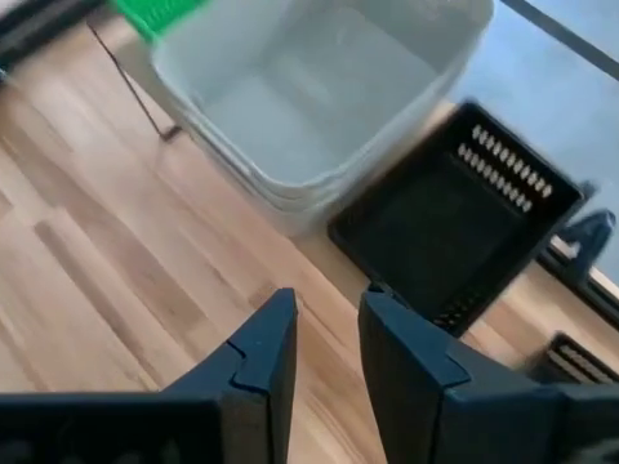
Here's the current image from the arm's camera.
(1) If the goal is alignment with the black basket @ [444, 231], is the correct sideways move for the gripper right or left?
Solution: right
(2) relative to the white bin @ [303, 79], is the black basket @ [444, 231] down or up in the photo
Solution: down
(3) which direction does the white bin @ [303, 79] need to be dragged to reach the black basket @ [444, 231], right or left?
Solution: right
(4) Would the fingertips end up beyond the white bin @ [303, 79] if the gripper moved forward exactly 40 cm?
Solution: yes
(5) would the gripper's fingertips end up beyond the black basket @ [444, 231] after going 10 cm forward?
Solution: no
